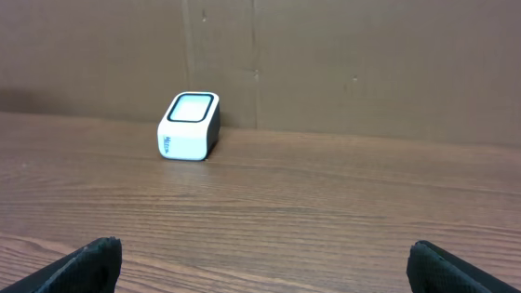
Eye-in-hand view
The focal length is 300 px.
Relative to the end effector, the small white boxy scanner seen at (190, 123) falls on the left.
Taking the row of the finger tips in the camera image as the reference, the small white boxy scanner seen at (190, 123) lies above it.
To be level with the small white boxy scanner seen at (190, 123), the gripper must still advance 41.4 cm.
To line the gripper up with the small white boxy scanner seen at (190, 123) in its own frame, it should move 13.2 cm to the left and 11.3 cm down.
